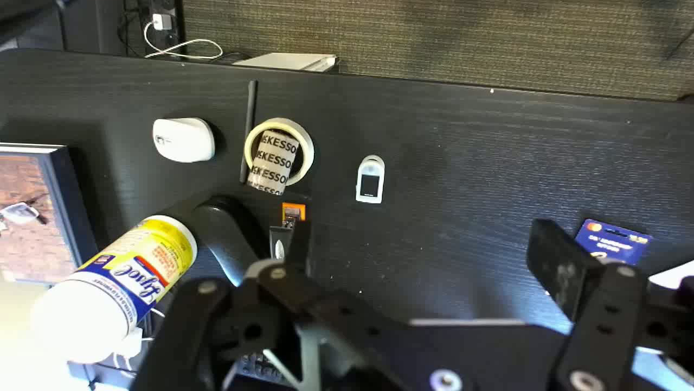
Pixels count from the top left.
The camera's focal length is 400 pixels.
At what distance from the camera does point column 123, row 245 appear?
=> Roughly 0.578 meters from the viewpoint.
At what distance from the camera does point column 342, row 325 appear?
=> Roughly 0.087 meters from the viewpoint.
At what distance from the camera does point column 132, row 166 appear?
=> Roughly 0.629 meters from the viewpoint.
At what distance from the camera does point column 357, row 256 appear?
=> Roughly 0.631 meters from the viewpoint.
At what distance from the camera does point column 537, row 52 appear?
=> Roughly 1.289 meters from the viewpoint.
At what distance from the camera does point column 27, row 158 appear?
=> Roughly 0.595 meters from the viewpoint.
